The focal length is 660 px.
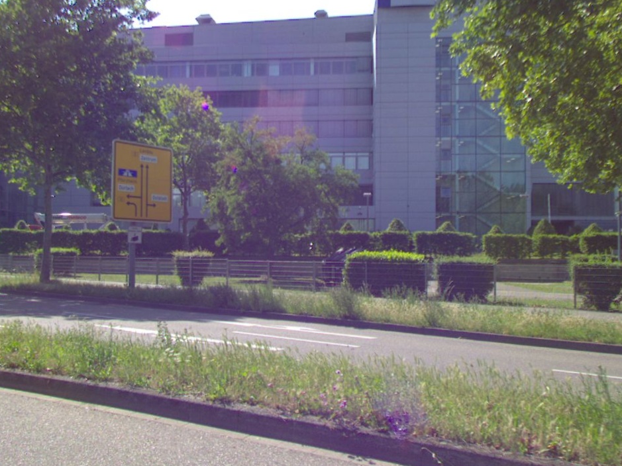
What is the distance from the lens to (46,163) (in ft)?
86.0

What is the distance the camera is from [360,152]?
7731 cm

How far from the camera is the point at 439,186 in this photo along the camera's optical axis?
71.0m

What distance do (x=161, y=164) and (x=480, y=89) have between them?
38.7 ft

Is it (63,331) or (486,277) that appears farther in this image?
(486,277)

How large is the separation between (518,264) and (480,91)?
30423 millimetres

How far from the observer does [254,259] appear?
152 ft

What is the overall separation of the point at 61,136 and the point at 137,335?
635 inches

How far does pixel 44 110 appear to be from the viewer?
28761 millimetres

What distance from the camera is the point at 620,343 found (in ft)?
38.1

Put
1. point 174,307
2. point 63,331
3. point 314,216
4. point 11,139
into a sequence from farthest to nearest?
point 314,216, point 11,139, point 174,307, point 63,331

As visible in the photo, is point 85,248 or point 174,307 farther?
point 85,248

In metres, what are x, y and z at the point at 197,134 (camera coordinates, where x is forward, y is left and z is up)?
(52.03, 9.13, 7.61)

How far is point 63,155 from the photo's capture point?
23.9 meters

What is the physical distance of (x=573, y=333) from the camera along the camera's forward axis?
40.6 ft

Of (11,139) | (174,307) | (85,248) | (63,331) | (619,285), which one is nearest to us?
(63,331)

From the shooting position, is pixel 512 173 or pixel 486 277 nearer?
pixel 486 277

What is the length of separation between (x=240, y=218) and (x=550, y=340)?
2484cm

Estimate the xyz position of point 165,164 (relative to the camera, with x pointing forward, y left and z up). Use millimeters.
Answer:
(23448, 5235, 2392)

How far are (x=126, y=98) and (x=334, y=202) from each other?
17.0m

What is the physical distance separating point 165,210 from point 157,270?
22.6 m

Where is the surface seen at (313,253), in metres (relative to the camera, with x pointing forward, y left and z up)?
(46.23, -0.12, -1.42)

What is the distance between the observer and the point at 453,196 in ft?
246
